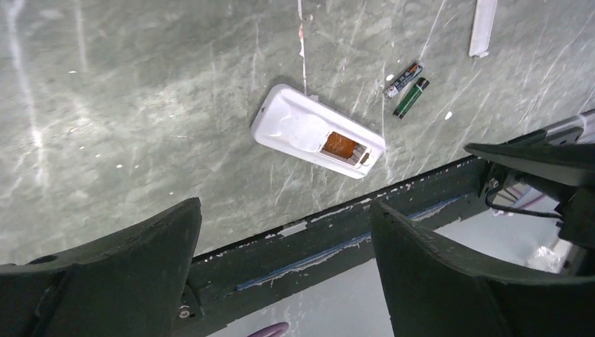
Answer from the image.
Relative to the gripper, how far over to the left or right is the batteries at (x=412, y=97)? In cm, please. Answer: right: 11.5
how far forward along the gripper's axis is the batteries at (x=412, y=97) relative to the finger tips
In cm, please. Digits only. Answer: 15.6
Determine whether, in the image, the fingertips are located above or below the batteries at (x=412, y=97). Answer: below
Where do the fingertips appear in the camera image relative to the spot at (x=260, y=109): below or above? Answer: below
